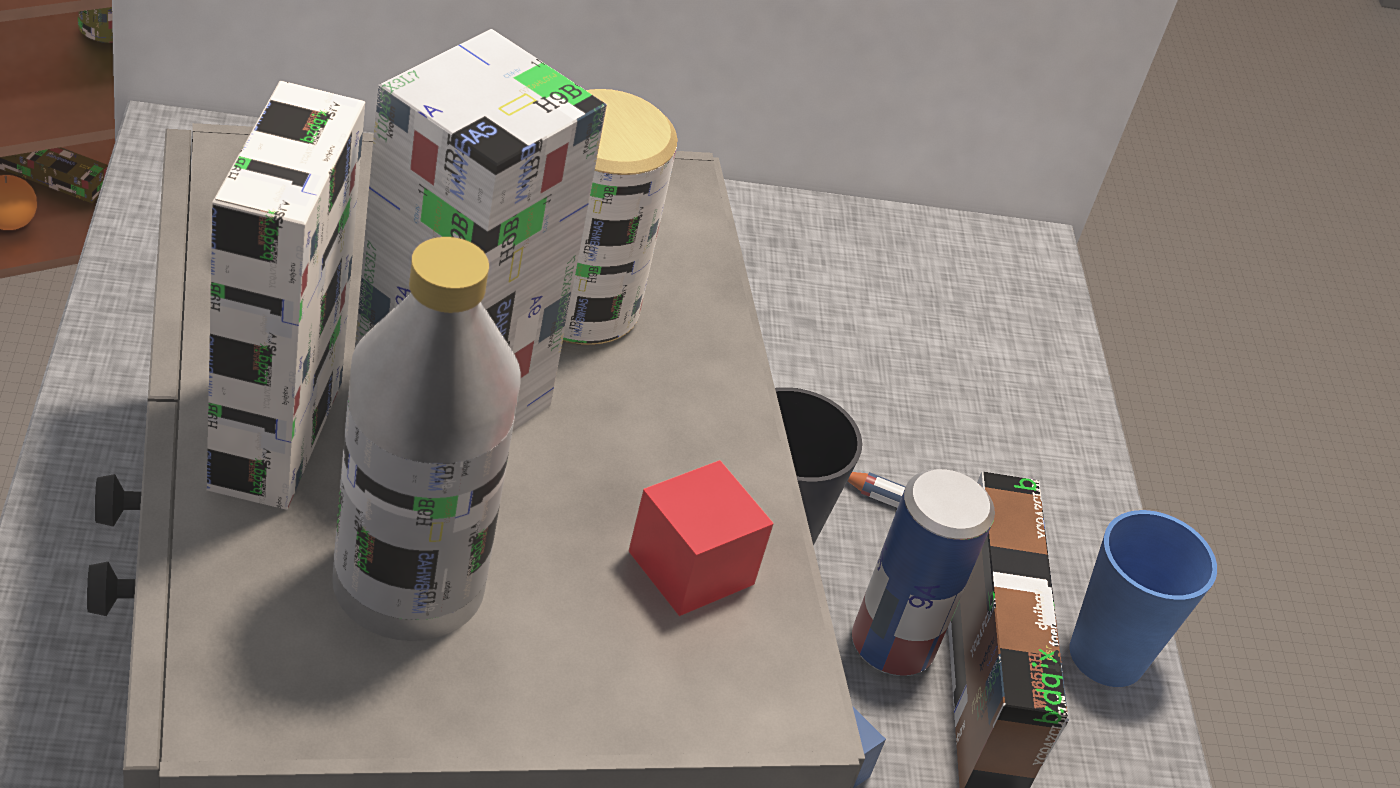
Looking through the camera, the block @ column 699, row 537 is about 896 mm away.
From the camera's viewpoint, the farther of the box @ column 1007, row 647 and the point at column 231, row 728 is the box @ column 1007, row 647.
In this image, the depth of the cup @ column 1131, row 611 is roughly 1165 mm.
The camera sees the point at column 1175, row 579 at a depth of 1209 mm.
